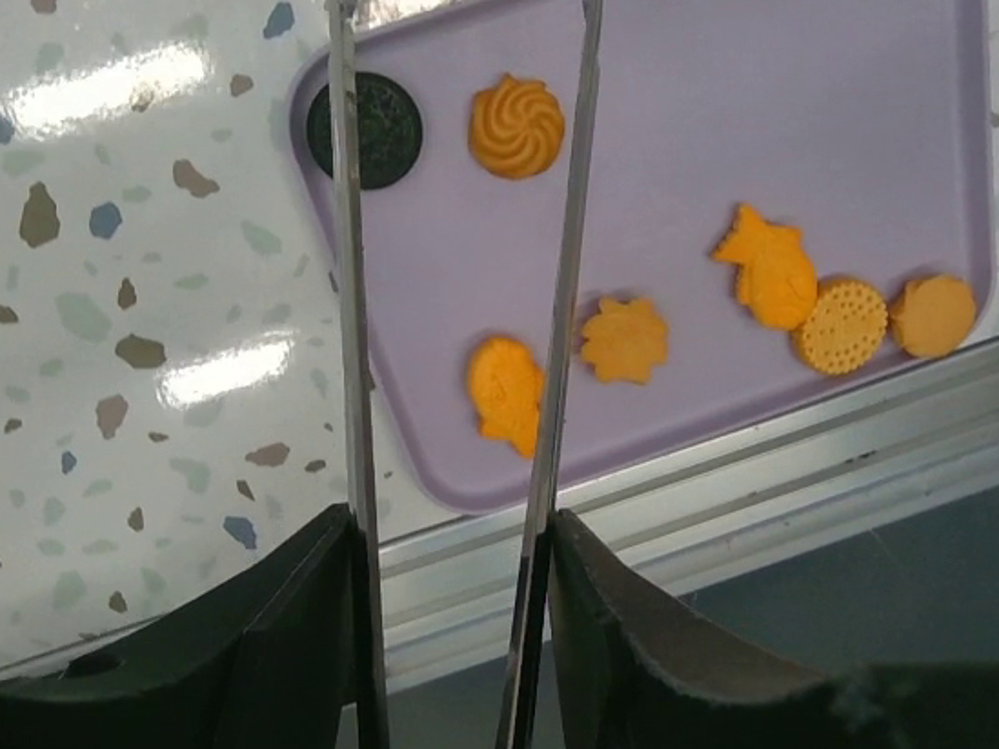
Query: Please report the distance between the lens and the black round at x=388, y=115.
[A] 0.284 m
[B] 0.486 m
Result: [A]
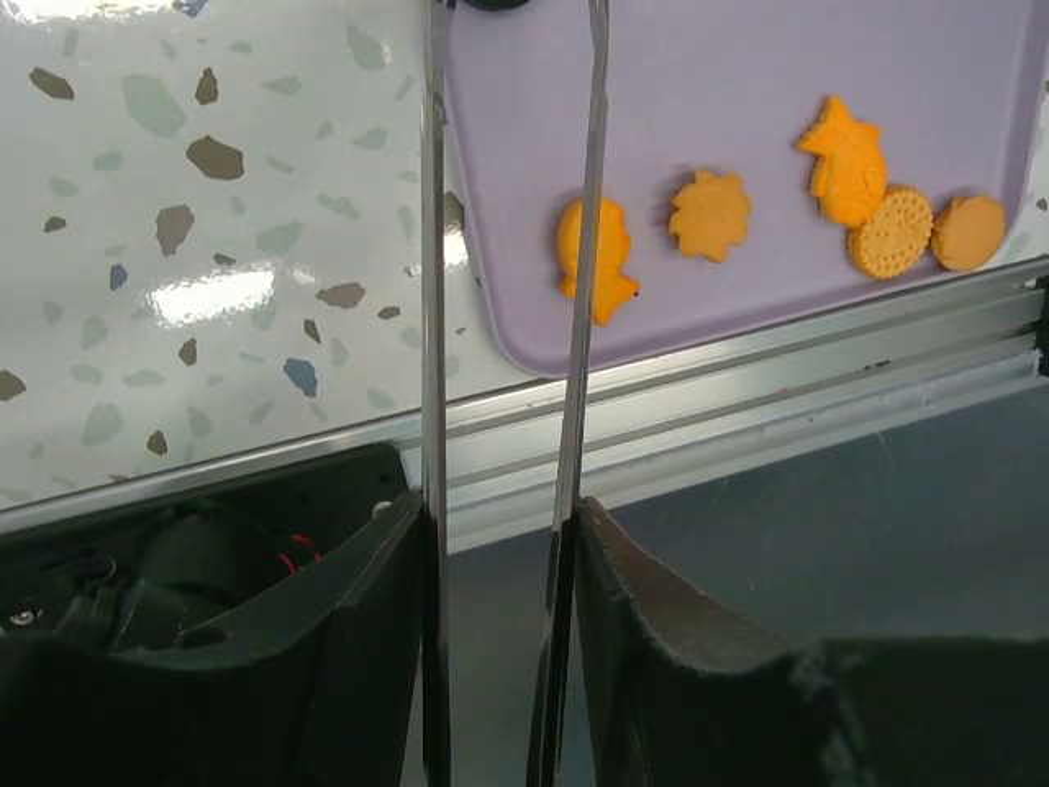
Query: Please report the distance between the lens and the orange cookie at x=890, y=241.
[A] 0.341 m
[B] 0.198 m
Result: [A]
